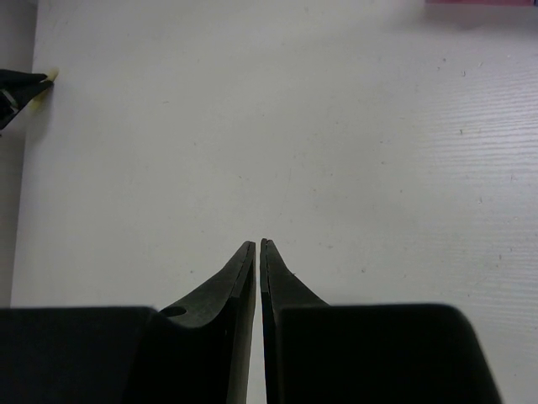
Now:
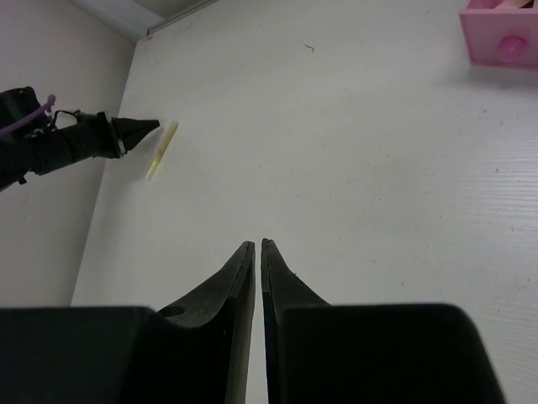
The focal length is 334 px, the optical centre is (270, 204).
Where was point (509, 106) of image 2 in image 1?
[472, 52]
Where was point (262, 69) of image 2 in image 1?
[186, 25]
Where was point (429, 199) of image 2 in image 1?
[386, 171]
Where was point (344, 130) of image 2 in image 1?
[285, 93]
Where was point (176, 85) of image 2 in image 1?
[90, 52]
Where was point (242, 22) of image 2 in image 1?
out of view
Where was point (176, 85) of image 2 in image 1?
[91, 52]
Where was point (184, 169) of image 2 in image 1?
[112, 153]
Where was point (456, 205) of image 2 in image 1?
[416, 176]
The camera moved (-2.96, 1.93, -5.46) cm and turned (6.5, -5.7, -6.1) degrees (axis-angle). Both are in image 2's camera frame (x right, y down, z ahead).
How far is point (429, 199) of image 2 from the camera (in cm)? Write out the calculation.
Match in image 1: (386, 171)
Lens distortion: small
With the camera's turn undone = (386, 171) rotated by (-6.5, 5.7, 6.1) degrees = (425, 223)
Shift in y = 223 - 199 = 24 px
Pixels from centre = 223 - 204 = 19 px
Depth = (focal length * move down - pixels from centre * move ahead) / shift = (334 * 1.93 - 19 * (-5.46)) / 24 = (644.62 - (-103.74)) / 24 = 748.36 / 24 = 31.2 cm
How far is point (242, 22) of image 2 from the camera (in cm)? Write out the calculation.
Match in image 1: out of view, so can't triangulate
Depth by eye: about 55.5 cm
